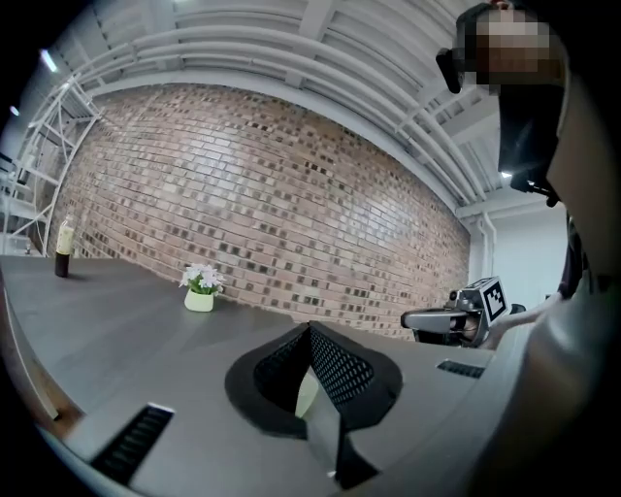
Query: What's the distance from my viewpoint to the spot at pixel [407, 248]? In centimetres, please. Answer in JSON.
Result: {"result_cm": 124.4}
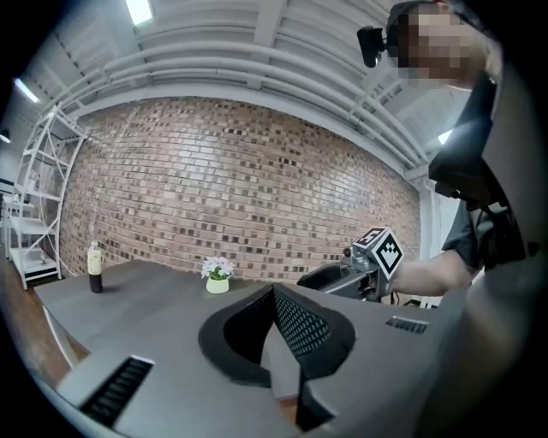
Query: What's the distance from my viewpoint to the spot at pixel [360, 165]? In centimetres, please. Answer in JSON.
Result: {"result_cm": 135.7}
